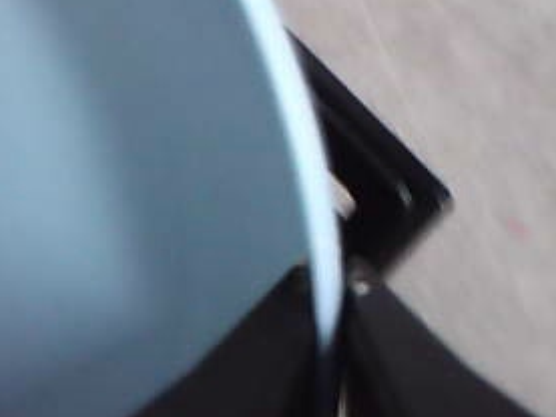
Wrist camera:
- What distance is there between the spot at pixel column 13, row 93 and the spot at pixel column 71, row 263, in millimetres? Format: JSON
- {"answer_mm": 32}
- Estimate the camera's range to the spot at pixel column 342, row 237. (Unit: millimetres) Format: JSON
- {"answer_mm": 294}
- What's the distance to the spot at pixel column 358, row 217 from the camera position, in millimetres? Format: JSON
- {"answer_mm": 289}
